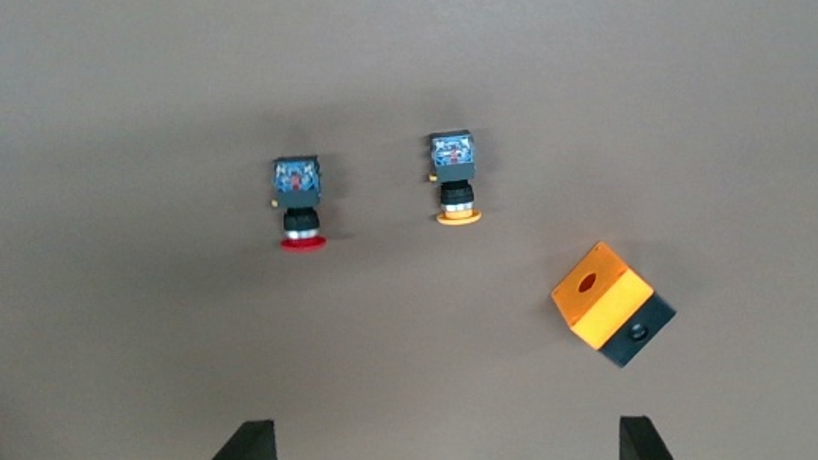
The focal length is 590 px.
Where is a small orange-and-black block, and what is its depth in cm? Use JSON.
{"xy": [605, 300], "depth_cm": 49.4}
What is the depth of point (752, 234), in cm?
58.1
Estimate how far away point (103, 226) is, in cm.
48.9
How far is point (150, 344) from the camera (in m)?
0.525
